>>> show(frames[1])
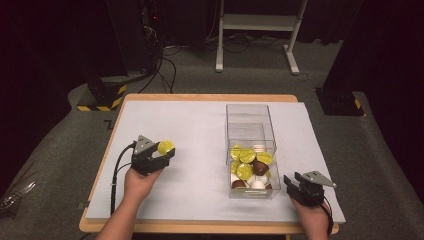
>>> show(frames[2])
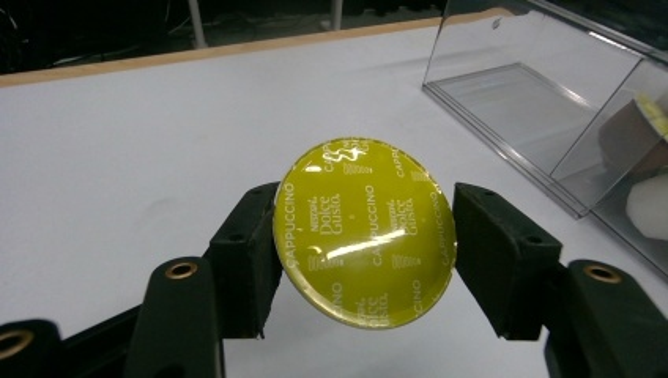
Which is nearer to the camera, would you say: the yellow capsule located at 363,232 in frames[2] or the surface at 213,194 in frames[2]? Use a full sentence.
Of the yellow capsule located at 363,232 in frames[2] and the surface at 213,194 in frames[2], the camera is closer to the yellow capsule located at 363,232 in frames[2].
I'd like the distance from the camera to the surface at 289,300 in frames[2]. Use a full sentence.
The surface at 289,300 in frames[2] lies at roughly 22.3 centimeters from the camera.
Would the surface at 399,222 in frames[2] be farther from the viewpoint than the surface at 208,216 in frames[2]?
no
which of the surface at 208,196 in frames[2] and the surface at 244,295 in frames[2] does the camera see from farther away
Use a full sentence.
Of the surface at 208,196 in frames[2] and the surface at 244,295 in frames[2], the one farther from the camera is the surface at 208,196 in frames[2].
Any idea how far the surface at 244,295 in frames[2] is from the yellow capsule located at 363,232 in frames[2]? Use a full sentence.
The straight-line distance between the surface at 244,295 in frames[2] and the yellow capsule located at 363,232 in frames[2] is 3.4 centimeters.
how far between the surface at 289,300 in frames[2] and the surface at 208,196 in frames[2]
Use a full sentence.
The vector from the surface at 289,300 in frames[2] to the surface at 208,196 in frames[2] has a length of 10.8 centimeters.
